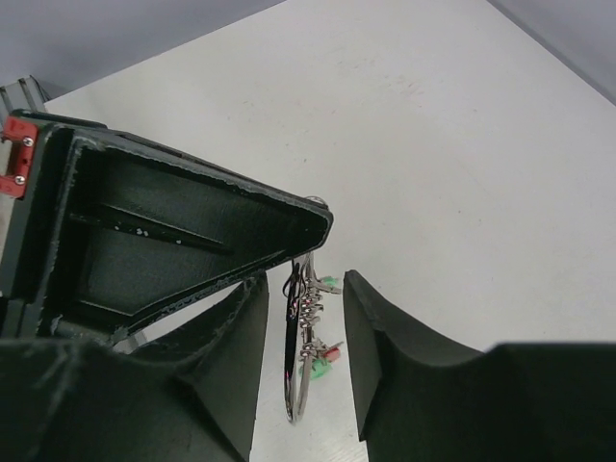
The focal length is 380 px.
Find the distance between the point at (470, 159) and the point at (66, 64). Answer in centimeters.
63.0 centimeters

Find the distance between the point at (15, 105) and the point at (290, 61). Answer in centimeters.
41.5 centimeters

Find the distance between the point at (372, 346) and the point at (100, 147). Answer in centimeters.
8.9 centimeters

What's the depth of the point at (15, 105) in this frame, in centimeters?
55.2 centimeters

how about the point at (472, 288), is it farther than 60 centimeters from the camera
No

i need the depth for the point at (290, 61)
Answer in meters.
0.576 meters

